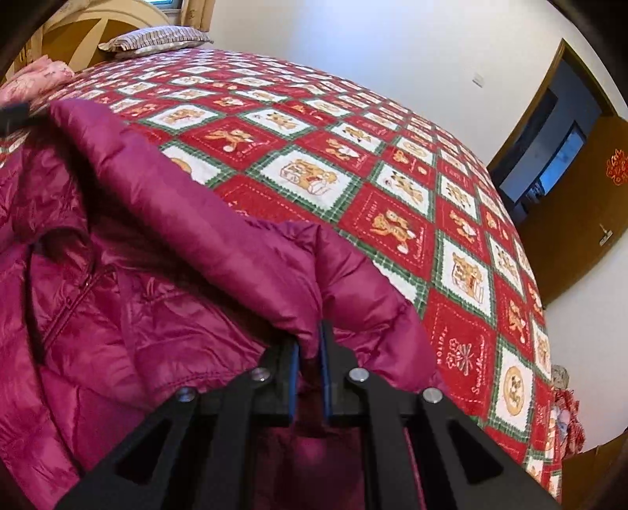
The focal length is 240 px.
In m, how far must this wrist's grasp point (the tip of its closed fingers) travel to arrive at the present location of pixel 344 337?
0.02

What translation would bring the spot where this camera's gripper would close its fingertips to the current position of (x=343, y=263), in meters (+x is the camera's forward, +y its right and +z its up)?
(0.007, 0.020, 0.039)

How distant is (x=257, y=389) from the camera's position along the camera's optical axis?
0.07m

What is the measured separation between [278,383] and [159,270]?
0.09m

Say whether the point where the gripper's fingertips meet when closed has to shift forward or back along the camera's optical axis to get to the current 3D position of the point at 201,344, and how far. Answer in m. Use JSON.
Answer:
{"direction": "back", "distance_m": 0.027}

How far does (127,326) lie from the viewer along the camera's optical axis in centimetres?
9.5

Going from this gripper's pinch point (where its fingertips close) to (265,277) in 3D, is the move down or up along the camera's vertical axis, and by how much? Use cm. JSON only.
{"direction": "up", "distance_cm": 3.2}

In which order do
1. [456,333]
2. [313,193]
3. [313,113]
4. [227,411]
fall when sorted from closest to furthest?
[227,411] → [456,333] → [313,193] → [313,113]

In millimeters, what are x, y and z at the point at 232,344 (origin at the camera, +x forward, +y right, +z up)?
(107, -35, -37)

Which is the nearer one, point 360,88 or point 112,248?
point 112,248

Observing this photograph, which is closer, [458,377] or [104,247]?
[104,247]

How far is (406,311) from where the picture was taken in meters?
0.13

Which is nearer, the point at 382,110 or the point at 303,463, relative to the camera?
the point at 303,463

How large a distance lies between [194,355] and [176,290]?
0.04 m

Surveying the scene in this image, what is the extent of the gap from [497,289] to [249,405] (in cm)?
29.5

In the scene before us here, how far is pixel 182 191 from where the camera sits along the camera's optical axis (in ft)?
0.36

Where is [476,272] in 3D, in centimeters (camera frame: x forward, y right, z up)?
(22.4, 19.4, -0.5)

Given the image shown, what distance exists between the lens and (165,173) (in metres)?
0.11

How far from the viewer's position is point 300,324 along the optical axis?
0.336 ft

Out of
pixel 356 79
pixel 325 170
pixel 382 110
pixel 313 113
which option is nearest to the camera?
pixel 325 170

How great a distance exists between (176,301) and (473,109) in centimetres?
206.2

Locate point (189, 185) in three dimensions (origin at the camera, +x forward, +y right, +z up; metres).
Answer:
(0.115, -0.064, 0.045)

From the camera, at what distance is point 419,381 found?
109mm

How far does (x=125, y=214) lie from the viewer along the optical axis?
0.11 m

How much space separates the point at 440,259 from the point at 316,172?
6.10 inches

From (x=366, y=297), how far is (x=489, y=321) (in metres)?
0.17

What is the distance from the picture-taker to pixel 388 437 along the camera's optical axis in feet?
0.16
